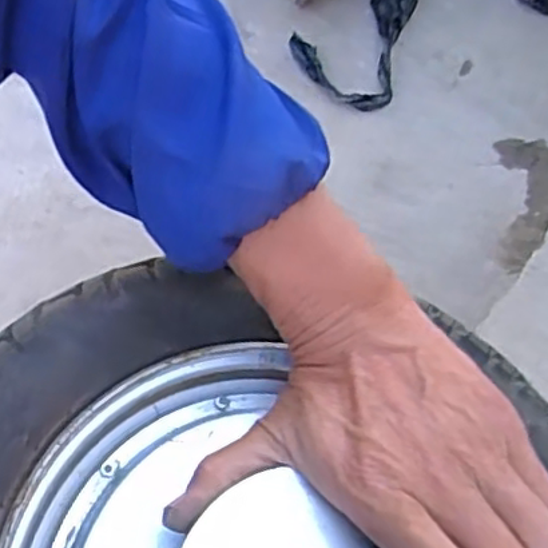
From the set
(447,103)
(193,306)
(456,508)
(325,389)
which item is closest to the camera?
(456,508)

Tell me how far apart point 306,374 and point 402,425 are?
5.2 centimetres

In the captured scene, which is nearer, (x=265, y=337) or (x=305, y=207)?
(x=305, y=207)

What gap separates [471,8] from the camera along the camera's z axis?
6.285ft

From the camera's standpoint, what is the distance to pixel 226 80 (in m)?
0.344

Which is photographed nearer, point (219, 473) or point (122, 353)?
point (219, 473)

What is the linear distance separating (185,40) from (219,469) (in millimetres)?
188

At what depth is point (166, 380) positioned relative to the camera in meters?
0.400

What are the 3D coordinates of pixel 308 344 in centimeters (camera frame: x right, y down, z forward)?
(1.5, 3.2, 36.8)

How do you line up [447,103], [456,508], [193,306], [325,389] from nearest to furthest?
[456,508] < [325,389] < [193,306] < [447,103]

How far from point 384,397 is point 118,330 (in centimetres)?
13.6

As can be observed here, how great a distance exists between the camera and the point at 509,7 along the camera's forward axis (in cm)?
193.9

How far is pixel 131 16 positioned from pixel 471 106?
160.5 cm

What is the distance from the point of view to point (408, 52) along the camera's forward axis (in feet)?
6.056

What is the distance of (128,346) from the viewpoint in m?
0.391

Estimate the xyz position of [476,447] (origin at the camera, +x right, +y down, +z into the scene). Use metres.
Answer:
(0.082, 0.071, 0.336)

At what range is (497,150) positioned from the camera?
1771 millimetres

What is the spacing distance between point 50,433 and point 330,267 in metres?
0.152

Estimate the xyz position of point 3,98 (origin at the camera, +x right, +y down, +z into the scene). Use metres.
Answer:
(-0.604, -0.392, 1.681)

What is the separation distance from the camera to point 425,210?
165.8cm

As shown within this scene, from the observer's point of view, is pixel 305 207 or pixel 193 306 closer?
pixel 305 207

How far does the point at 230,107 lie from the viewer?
0.344 metres

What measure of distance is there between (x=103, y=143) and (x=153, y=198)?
34 mm
